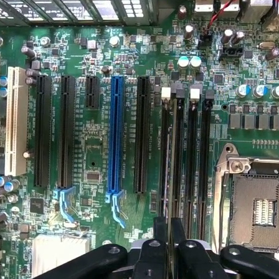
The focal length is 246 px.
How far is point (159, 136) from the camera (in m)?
0.194
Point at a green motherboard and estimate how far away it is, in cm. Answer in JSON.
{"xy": [92, 148], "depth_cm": 20.0}
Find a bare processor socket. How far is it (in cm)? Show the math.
Position in the image: (266, 210)
Opposite edges: (263, 251), (268, 157)
Span in the image = √((268 - 263)² + (251 - 157)²) = 94 px
True span ≈ 7.2 cm
Distance = focal length × true span / span in the image = 246 × 7.2 / 94 = 18.8 cm
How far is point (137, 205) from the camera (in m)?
0.197
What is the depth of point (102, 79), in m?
0.199
